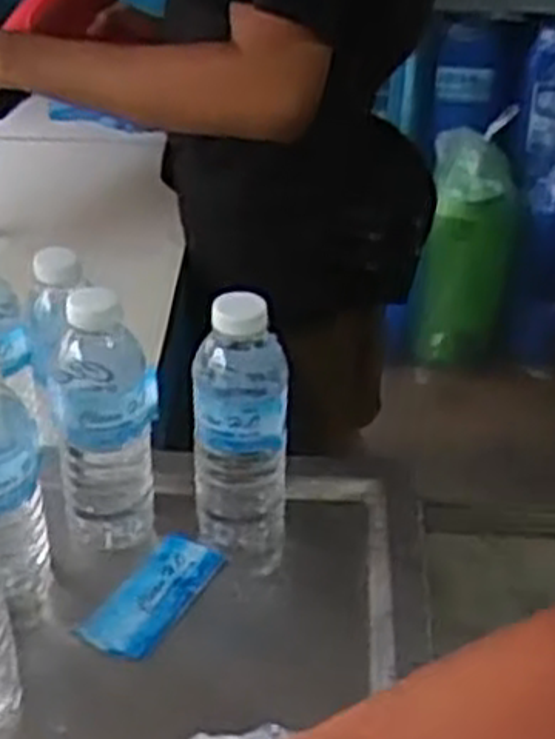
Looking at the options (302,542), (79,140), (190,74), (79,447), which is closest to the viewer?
(79,447)

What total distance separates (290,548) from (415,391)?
1527 millimetres

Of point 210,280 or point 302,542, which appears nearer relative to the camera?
point 302,542

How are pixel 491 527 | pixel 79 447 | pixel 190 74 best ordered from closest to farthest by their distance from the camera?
1. pixel 79 447
2. pixel 190 74
3. pixel 491 527

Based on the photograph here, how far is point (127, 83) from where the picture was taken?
0.881 m

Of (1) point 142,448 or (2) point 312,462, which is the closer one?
(1) point 142,448

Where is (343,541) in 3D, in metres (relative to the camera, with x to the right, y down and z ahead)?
(0.043, 0.115, 0.731)

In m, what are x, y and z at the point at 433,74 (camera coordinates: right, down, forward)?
(0.327, -0.616, 2.369)

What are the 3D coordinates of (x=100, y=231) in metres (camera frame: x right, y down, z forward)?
(-0.171, -0.133, 1.075)

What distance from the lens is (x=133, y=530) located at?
704mm

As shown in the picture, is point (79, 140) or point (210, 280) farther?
point (79, 140)

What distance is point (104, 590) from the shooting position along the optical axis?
70.3 centimetres

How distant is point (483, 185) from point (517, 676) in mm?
1879

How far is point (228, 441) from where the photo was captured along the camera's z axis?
0.654 metres

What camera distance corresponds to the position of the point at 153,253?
1079 millimetres

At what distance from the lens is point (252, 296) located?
2.082 ft

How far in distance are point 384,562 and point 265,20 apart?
399 mm

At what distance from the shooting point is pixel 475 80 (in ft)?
7.787

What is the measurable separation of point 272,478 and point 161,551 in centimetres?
9.4

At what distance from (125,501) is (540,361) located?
66.68 inches

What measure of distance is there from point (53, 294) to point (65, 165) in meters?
0.539

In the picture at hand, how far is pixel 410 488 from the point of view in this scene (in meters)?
1.968

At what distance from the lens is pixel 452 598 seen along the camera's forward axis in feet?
6.674
